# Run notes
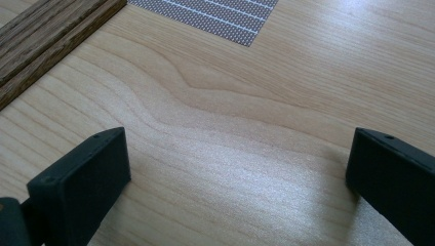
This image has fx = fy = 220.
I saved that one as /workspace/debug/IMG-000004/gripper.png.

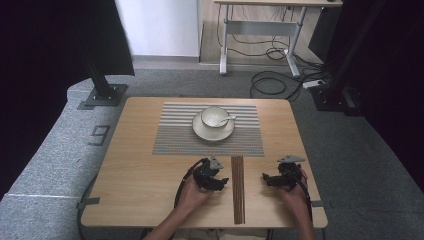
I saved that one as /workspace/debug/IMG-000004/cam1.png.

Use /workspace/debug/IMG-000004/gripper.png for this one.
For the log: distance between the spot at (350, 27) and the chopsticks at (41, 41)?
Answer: 18.2 cm
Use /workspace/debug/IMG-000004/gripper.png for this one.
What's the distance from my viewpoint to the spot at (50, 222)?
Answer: 5.5 cm
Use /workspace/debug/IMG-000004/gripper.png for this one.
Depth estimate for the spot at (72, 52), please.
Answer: 12.8 cm
